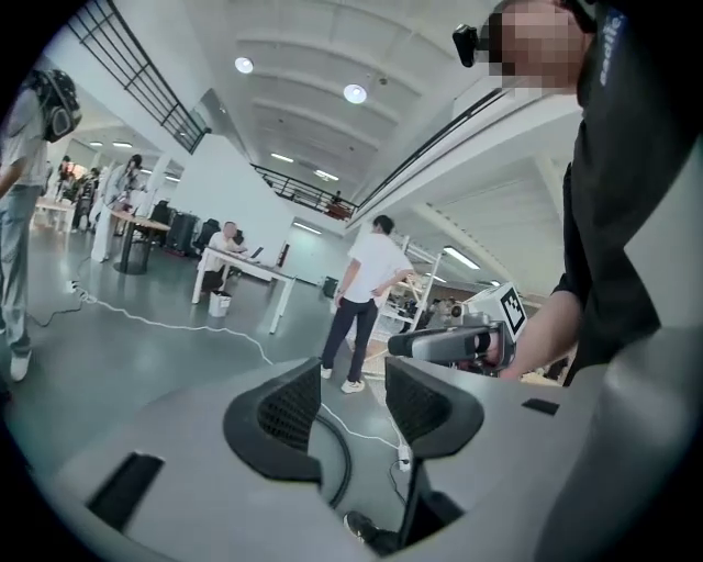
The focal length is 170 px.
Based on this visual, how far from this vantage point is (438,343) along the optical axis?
165mm

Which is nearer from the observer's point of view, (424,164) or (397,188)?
(424,164)

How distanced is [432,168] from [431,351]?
227.6 cm

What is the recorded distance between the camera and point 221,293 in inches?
68.76

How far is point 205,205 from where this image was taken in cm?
345.3

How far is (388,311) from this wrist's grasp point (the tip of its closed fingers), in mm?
2151

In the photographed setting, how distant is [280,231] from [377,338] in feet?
12.422

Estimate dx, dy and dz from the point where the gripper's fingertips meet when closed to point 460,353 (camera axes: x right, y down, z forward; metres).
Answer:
(0.117, 0.034, 0.052)

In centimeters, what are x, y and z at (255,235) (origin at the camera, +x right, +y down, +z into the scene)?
(-261.9, -117.5, 405.6)

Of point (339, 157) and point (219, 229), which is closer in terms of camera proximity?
point (219, 229)

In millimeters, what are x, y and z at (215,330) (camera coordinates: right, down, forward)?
(-1433, 552, 1417)

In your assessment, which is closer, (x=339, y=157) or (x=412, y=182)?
(x=412, y=182)

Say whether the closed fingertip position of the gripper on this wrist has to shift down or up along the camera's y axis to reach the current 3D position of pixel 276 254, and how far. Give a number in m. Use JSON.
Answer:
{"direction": "up", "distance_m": 0.734}

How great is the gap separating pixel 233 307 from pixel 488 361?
2.729m

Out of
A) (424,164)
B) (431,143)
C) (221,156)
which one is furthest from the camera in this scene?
(221,156)

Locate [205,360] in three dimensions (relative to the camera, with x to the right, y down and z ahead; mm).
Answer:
(-1183, 666, 1005)

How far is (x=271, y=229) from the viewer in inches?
164.81

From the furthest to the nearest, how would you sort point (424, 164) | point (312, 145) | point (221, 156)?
point (312, 145) > point (221, 156) > point (424, 164)

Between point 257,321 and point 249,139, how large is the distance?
844.9cm

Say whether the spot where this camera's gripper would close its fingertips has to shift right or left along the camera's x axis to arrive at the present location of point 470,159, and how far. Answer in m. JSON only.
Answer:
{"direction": "right", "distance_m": 1.065}

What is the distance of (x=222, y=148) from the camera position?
3385 millimetres

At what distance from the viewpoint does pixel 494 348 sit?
0.525 ft

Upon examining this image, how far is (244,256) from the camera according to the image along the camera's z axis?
2020 mm

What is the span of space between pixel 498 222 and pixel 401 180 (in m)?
1.734

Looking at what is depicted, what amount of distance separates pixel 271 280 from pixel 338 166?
641.3cm

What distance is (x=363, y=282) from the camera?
1.525 m

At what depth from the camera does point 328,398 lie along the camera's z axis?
4.053 feet
